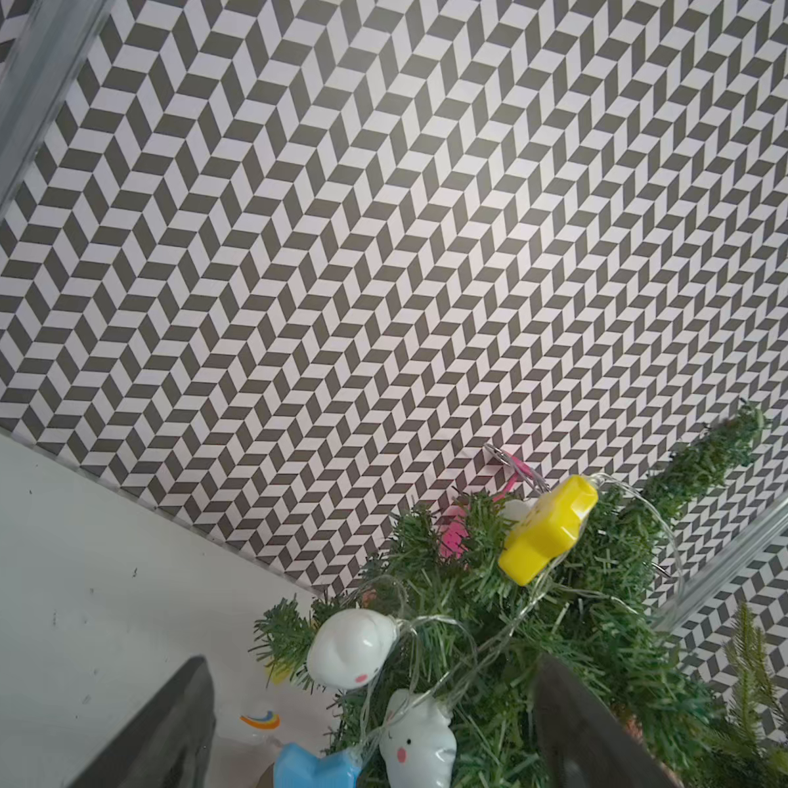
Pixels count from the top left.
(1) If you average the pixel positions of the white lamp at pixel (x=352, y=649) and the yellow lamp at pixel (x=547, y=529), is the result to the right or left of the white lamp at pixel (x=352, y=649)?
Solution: right
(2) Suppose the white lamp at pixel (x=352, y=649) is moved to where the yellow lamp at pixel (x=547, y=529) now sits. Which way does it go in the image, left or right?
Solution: right
